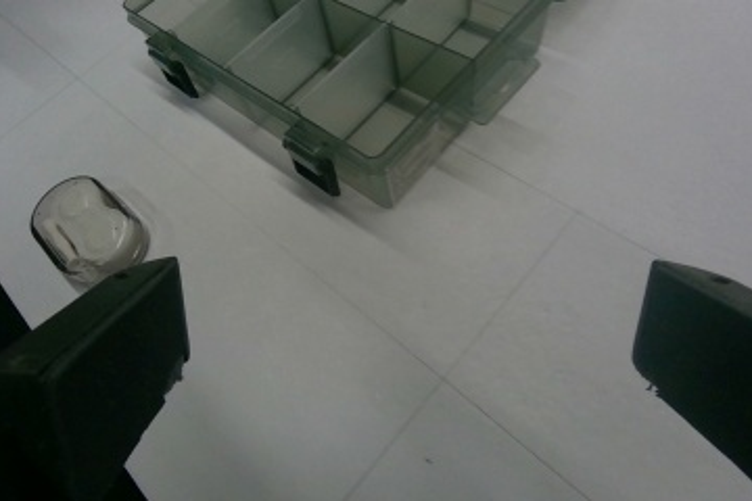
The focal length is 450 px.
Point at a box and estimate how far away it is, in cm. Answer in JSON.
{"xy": [88, 228], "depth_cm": 21.6}
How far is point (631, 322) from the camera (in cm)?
17.0
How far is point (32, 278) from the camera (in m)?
0.23
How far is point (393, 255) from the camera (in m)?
0.20
